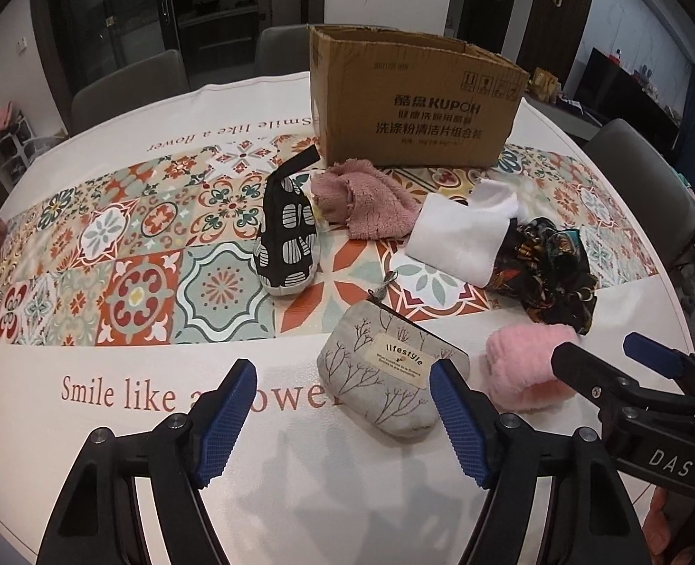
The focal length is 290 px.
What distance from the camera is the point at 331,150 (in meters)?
0.287

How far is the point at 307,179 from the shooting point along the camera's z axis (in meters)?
0.306

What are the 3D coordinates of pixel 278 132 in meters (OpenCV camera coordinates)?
(-0.096, -0.212, 0.365)

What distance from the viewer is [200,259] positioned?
245mm

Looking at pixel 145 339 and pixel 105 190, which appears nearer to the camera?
pixel 145 339

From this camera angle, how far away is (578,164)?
16.37 inches

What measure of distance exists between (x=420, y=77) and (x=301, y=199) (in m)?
0.169

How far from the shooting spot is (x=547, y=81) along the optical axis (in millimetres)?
1522

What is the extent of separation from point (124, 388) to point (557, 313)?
0.386 meters

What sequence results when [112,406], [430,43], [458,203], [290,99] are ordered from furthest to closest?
[290,99] > [430,43] > [458,203] > [112,406]

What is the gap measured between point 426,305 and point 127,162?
0.477 m

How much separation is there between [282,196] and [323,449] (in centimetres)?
17.1

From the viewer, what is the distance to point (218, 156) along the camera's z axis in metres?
0.333

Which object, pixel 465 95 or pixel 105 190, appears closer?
pixel 465 95

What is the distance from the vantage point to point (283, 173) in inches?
7.10

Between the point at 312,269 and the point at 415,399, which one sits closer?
the point at 415,399

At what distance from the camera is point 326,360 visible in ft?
0.579

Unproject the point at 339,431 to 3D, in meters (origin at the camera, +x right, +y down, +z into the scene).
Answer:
(-0.005, 0.100, 0.178)

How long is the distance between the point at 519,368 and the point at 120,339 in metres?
0.314

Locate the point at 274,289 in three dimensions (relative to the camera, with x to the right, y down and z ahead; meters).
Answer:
(-0.053, 0.005, 0.211)

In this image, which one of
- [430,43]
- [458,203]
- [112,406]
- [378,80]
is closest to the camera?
[112,406]

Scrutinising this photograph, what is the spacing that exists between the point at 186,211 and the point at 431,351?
276 mm

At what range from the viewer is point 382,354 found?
0.194m
